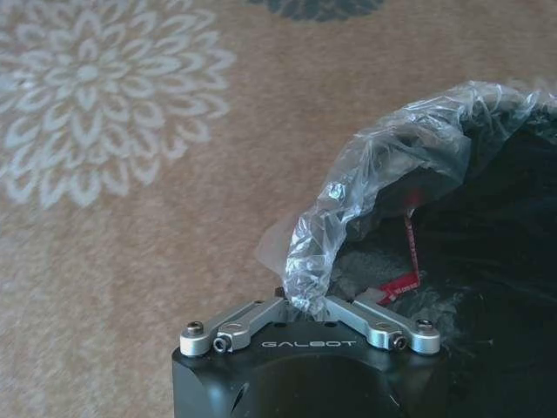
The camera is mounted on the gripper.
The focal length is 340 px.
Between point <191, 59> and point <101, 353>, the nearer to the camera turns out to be point <101, 353>.
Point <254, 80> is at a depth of 538 millimeters.
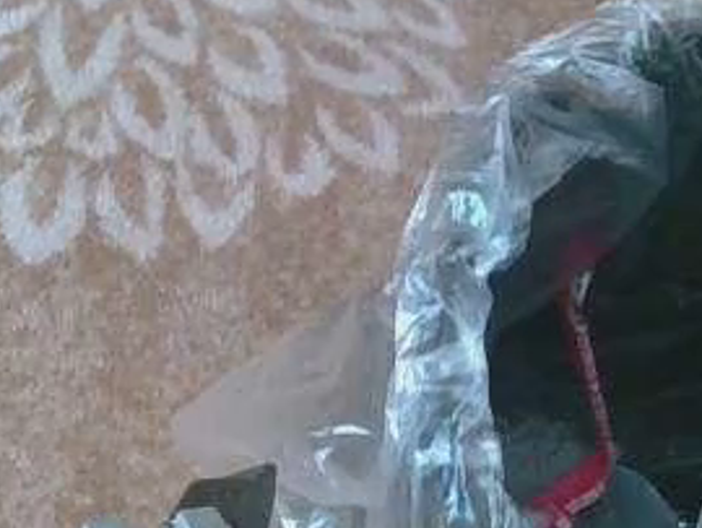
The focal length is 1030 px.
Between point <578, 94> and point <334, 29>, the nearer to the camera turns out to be point <578, 94>.
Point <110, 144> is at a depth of 520 millimeters.
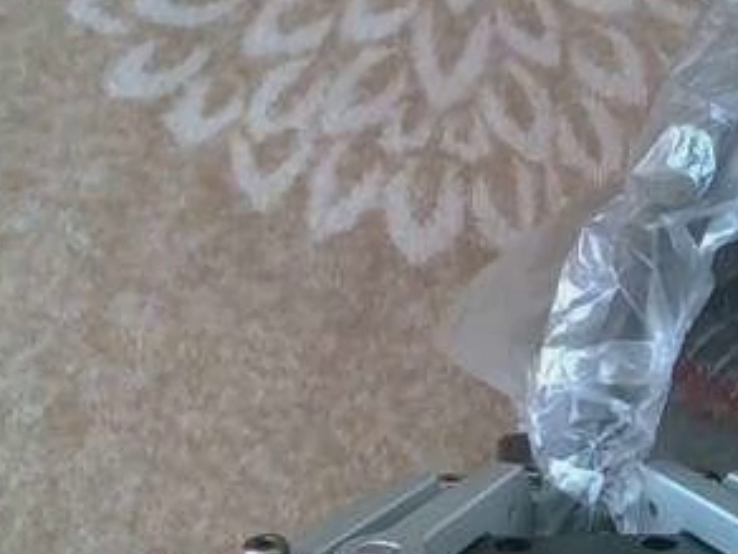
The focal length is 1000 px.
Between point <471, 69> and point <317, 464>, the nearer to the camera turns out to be point <317, 464>.
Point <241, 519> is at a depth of 458 millimeters.
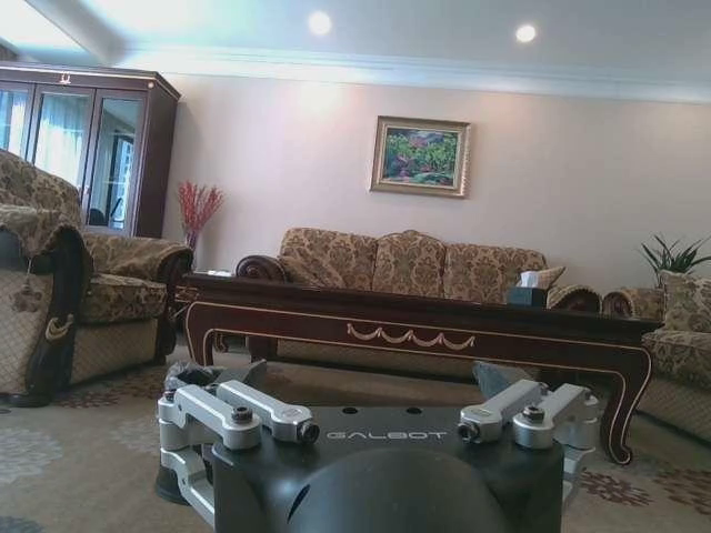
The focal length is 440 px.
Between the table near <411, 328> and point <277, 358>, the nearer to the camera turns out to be the table near <411, 328>.
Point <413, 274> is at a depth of 3259 millimeters.
